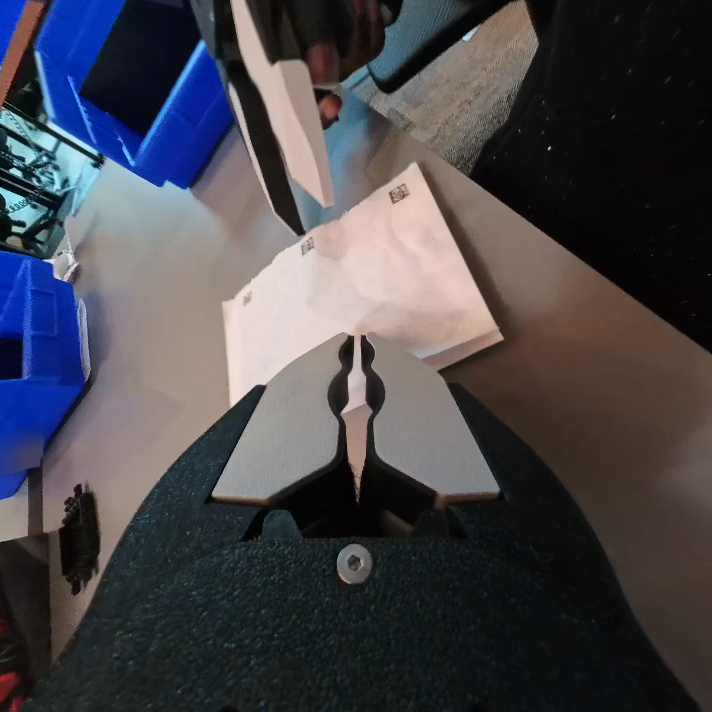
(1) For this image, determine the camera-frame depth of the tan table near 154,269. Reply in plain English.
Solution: The distance from the camera to the tan table near 154,269 is 33.1cm.
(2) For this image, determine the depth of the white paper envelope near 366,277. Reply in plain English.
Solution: The distance from the camera to the white paper envelope near 366,277 is 17.1cm.
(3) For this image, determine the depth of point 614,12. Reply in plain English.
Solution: The distance from the camera to point 614,12 is 12.7cm.
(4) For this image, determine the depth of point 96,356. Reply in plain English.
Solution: The distance from the camera to point 96,356 is 37.0cm.
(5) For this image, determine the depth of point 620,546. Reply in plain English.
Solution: The distance from the camera to point 620,546 is 10.6cm.
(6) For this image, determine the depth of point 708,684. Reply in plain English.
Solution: The distance from the camera to point 708,684 is 9.1cm.
